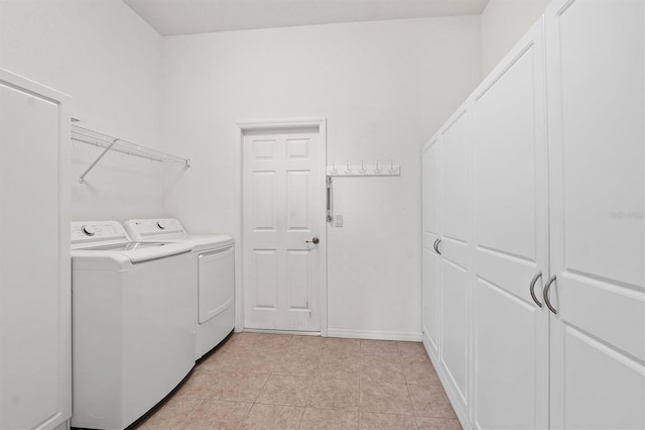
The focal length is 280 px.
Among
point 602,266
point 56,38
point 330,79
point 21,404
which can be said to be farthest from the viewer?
point 330,79

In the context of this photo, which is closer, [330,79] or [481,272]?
[481,272]

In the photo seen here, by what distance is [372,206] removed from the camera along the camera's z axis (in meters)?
2.66

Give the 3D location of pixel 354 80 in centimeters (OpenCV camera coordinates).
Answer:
(30, -127, 267)

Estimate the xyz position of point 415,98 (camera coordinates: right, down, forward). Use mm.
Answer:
(864, -1079, 2615)

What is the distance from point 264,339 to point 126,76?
2.68 meters

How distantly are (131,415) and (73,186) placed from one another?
5.14ft

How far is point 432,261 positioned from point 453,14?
2235 mm

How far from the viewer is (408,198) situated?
2.62 metres

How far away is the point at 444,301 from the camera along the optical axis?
1854 millimetres

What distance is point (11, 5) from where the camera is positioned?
167 cm

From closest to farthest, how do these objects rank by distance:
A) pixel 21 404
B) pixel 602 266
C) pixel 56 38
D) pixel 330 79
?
pixel 602 266, pixel 21 404, pixel 56 38, pixel 330 79

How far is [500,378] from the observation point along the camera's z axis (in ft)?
3.60

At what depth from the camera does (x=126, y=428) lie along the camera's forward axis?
1504 mm

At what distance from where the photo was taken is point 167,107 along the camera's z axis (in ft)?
9.53

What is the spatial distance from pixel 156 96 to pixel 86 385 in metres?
2.52

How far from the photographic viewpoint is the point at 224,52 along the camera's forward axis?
2.83 m

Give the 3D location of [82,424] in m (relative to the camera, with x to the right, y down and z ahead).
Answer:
(-1.24, 1.08, 1.45)

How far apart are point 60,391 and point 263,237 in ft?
5.73

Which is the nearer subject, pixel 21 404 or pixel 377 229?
pixel 21 404

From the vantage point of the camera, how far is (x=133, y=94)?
256cm

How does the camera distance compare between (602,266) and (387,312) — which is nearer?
(602,266)

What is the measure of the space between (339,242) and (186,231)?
156cm
